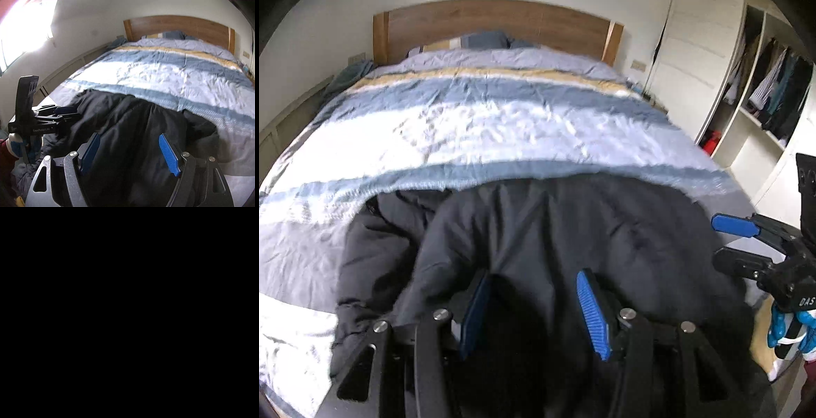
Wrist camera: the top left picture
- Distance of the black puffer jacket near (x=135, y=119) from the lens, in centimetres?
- 17.9 cm.
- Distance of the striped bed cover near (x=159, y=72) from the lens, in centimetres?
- 51.4 cm.
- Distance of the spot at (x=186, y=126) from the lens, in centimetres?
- 16.9 cm.
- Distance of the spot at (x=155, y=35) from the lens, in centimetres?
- 114.3 cm.
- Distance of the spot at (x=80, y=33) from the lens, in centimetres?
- 108.4 cm.
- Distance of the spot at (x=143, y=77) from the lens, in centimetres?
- 49.7 cm.
